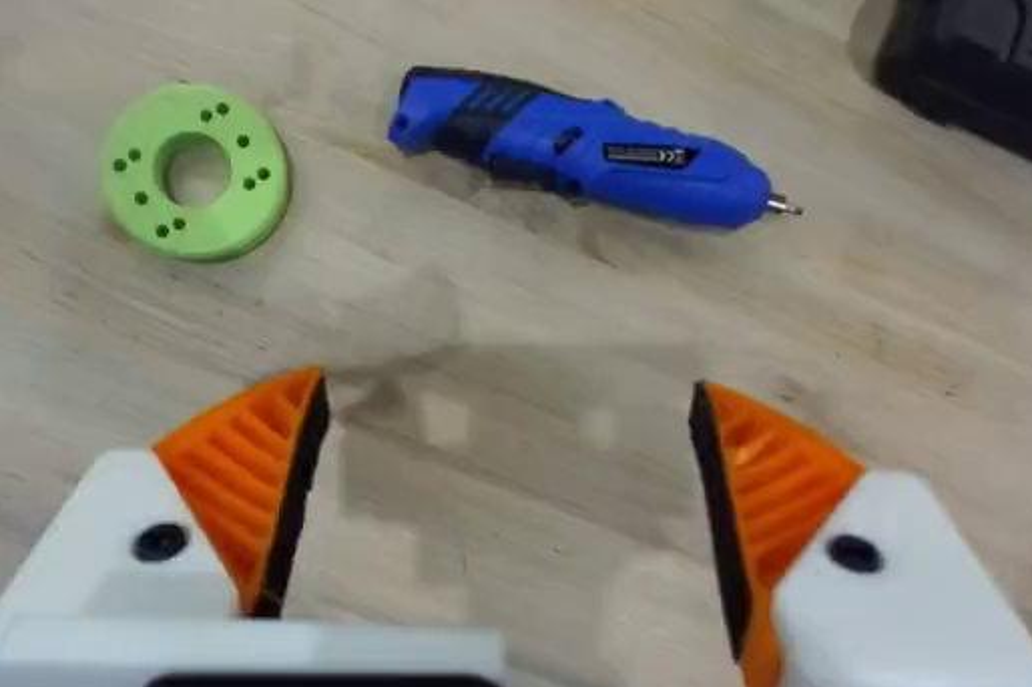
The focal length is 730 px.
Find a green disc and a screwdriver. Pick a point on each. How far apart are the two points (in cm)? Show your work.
Green disc: at (197, 169), depth ≈ 38.2 cm
Screwdriver: at (579, 151), depth ≈ 37.2 cm
Difference across the image ≈ 19.7 cm
Depth difference = 38.2 - 37.2 = 1.0 cm
Total distance = √(difference across the image² + depth difference²) = √(19.7² + 1.0²) = 19.7 cm
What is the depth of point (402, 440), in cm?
39.6
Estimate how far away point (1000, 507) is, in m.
0.441
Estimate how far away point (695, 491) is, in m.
0.416
